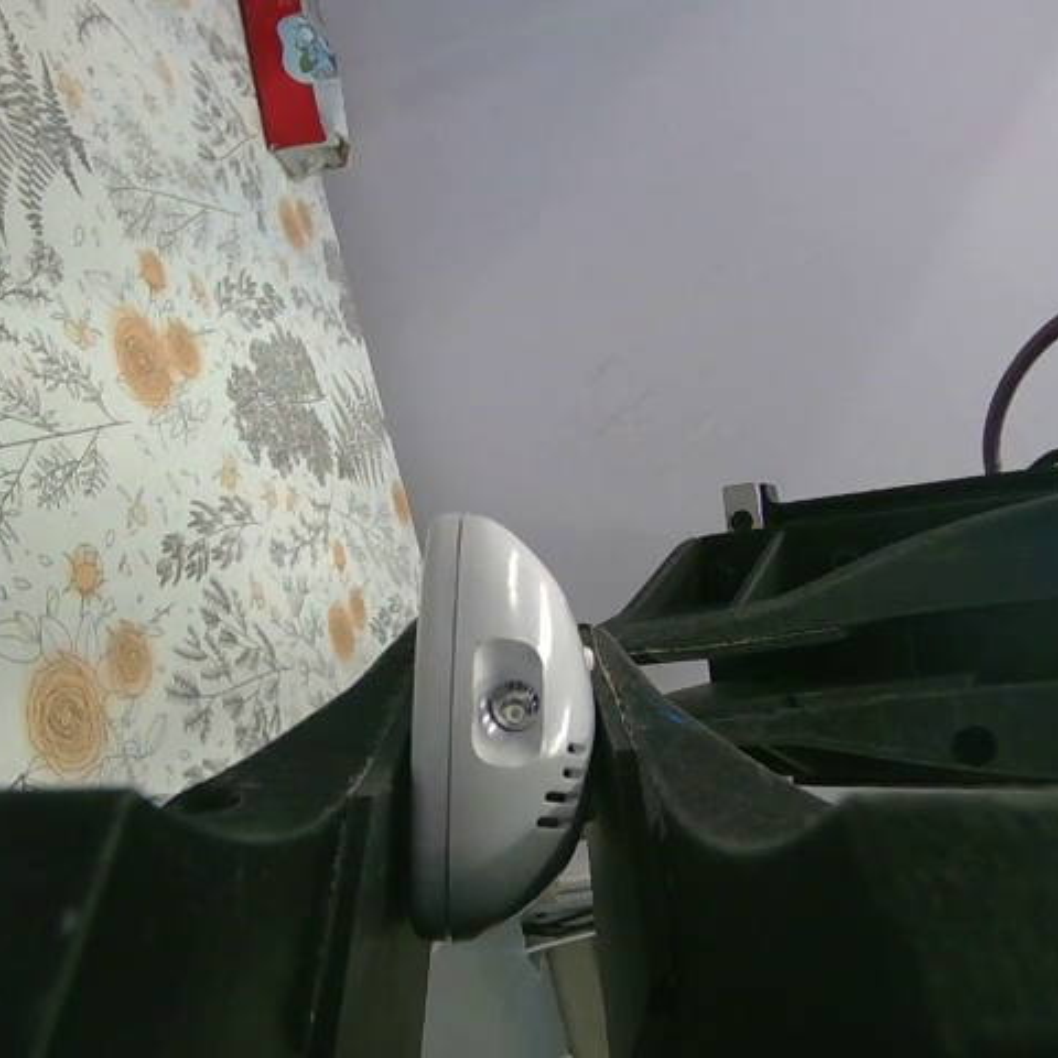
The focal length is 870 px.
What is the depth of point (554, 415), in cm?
79.0
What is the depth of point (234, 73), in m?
0.583
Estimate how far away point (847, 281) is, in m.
0.736
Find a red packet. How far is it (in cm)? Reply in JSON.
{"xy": [292, 56], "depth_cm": 62.3}
